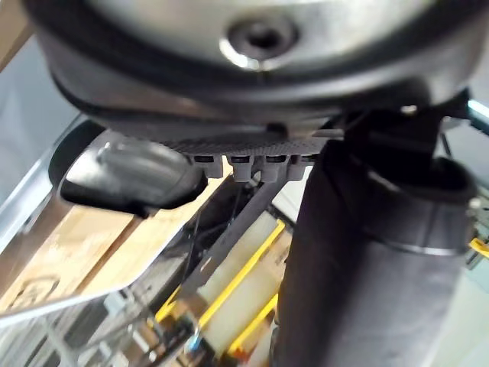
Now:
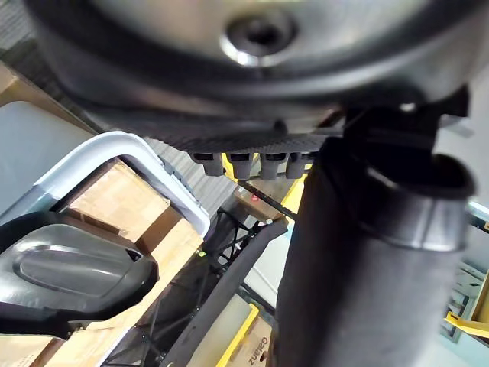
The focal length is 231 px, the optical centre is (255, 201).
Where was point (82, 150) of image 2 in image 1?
hidden
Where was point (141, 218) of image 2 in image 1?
hidden
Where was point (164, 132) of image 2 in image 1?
on the gripper
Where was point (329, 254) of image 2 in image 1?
on the gripper
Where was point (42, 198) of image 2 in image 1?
hidden
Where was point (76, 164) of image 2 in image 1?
hidden
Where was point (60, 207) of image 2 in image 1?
hidden
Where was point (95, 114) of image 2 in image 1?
on the gripper
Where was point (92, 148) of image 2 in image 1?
hidden
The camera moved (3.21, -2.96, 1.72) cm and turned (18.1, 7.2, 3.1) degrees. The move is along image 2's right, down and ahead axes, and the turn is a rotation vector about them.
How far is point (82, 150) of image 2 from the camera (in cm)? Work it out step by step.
Same point in image 1: hidden, so can't triangulate
Estimated depth ≈ 28.4 cm
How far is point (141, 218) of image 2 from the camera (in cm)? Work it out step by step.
Same point in image 1: hidden, so can't triangulate
Estimated depth ≈ 39.4 cm
